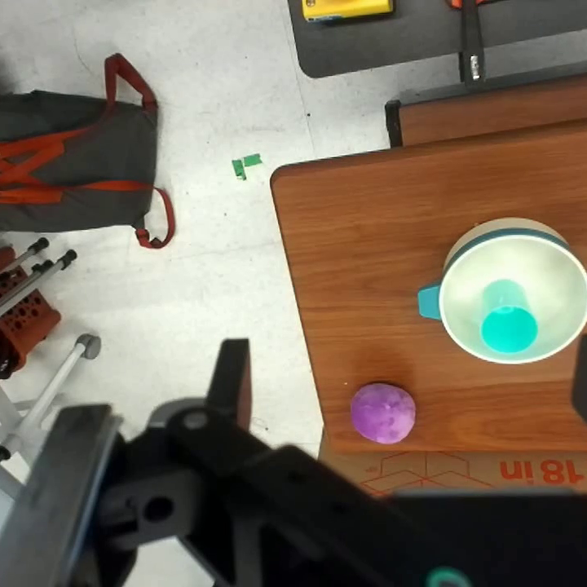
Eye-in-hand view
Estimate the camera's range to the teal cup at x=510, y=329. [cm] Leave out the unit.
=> 52.4
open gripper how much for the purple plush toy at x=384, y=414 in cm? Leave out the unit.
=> 6.8
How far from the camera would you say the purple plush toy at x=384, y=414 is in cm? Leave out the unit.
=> 61.7
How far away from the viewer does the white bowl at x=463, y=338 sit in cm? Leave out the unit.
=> 55.1
